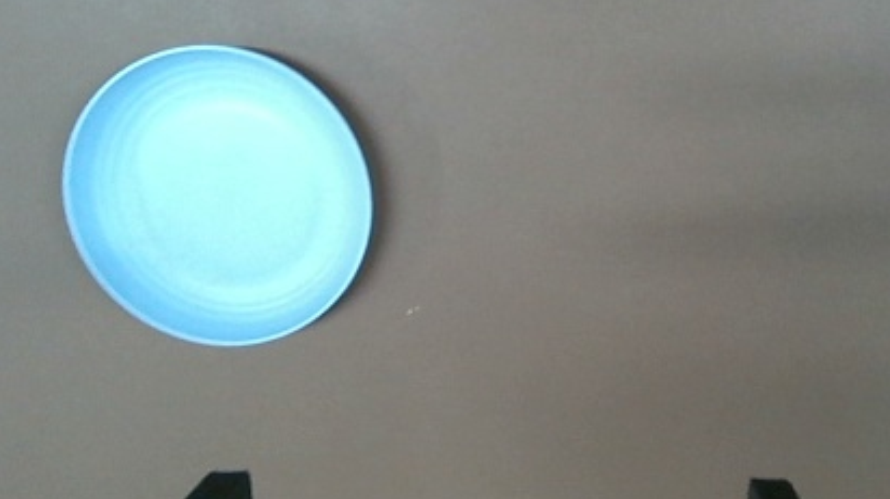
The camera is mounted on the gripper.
<question>how wide would u say the blue plate at [217, 195] is</question>
<answer>around 7.9 inches</answer>
<question>Camera-to-blue plate at [217, 195] range?</question>
<answer>around 22.1 inches</answer>
